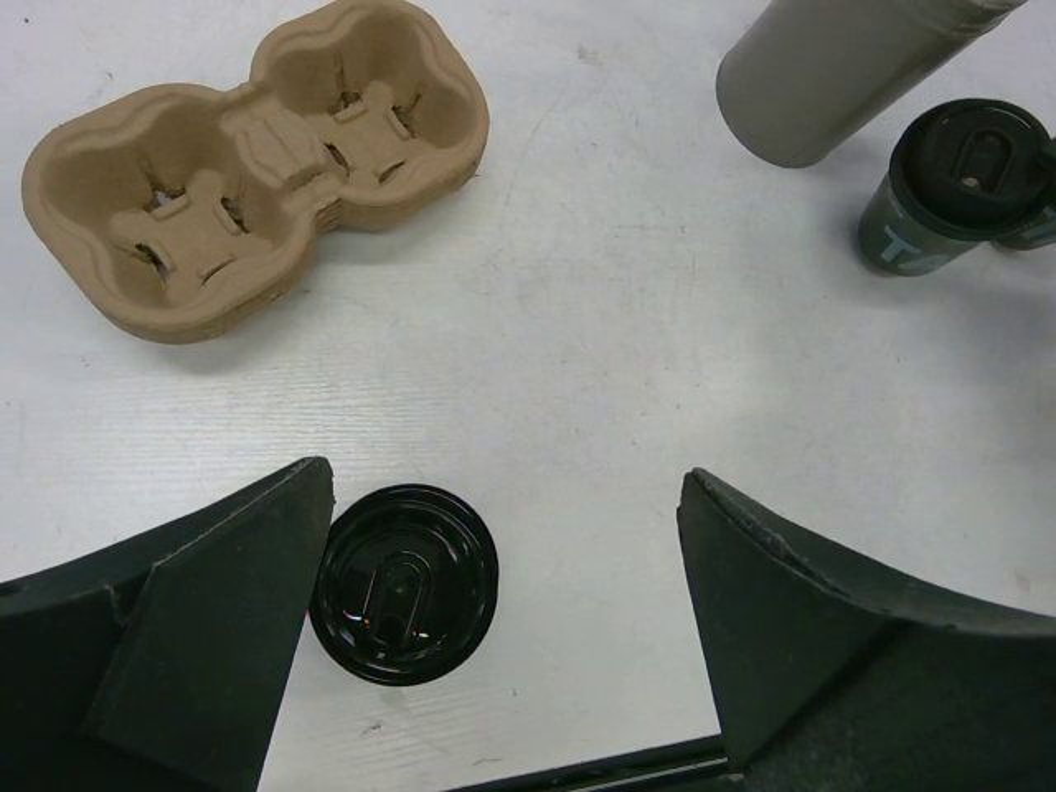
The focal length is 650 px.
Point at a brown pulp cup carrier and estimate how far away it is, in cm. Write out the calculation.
Position in the image: (182, 198)
Edges: (69, 273), (447, 41)
Size in the image = √((447 - 69)² + (273 - 41)²) = 444 px
True size ≈ 21.3 cm
Depth = focal length × true size / size in the image = 650 × 21.3 / 444 = 31.2 cm
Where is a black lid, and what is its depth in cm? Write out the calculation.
Position in the image: (405, 594)
Edges: (382, 684), (434, 489)
Size in the image = √((434 - 382)² + (684 - 489)²) = 202 px
True size ≈ 9.3 cm
Depth = focal length × true size / size in the image = 650 × 9.3 / 202 = 29.9 cm
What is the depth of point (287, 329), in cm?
35.2
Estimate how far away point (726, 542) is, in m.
0.113
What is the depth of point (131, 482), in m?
0.318
